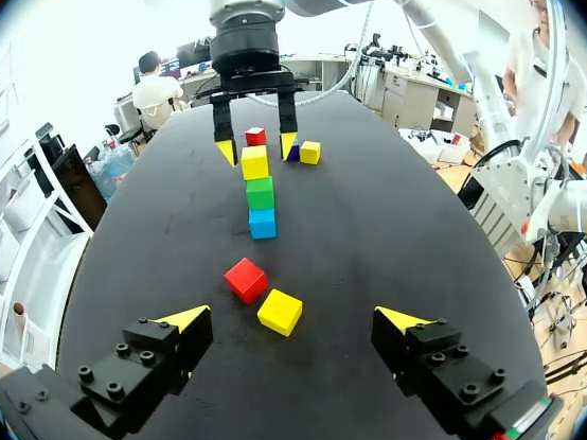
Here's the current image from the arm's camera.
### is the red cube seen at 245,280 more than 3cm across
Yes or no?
Yes.

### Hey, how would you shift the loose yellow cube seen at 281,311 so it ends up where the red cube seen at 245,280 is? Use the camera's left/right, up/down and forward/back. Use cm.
3.7cm to the left, 2.3cm up and 2.2cm forward.

